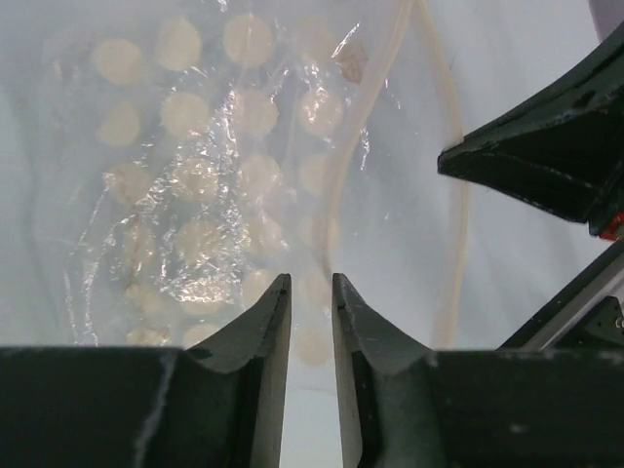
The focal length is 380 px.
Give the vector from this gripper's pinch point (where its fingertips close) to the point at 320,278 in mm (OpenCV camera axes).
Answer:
(9, 20, 179)

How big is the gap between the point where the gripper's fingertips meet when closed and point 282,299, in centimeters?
2.7

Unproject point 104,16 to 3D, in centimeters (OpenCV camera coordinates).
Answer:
(-13.8, -14.5, 25.7)

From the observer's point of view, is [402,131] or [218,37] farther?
[402,131]

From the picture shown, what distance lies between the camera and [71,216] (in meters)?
0.250

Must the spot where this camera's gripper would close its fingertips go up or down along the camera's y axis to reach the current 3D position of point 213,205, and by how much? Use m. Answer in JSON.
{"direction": "up", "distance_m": 0.039}

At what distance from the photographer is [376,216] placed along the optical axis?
0.352 metres

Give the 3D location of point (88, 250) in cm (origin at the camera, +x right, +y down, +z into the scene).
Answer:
(-14.8, 1.1, 25.4)

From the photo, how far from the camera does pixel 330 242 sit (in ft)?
1.089

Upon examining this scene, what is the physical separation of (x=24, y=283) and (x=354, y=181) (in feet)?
0.828

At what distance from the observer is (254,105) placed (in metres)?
0.300

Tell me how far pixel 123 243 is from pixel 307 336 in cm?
16.1

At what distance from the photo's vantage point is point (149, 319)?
0.890 ft

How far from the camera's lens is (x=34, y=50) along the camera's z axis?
24.2 centimetres

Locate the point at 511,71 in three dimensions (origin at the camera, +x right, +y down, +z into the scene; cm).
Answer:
(22.1, -18.0, 42.4)

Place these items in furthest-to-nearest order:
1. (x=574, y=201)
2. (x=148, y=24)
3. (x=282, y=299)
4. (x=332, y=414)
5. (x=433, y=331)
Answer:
(x=433, y=331), (x=332, y=414), (x=148, y=24), (x=574, y=201), (x=282, y=299)

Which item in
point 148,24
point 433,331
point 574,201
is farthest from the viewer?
point 433,331

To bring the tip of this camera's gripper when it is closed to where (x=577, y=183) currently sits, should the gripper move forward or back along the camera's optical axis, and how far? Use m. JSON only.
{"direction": "forward", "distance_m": 0.042}

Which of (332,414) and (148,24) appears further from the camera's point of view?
(332,414)

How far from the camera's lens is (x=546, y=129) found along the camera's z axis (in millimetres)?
180

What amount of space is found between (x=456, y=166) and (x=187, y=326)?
214mm

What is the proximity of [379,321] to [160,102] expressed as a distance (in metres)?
0.243

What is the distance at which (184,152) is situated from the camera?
11.00 inches

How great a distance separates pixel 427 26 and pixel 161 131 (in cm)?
27.3

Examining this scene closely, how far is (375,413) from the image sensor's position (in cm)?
6.2

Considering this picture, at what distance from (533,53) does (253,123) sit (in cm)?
35.5
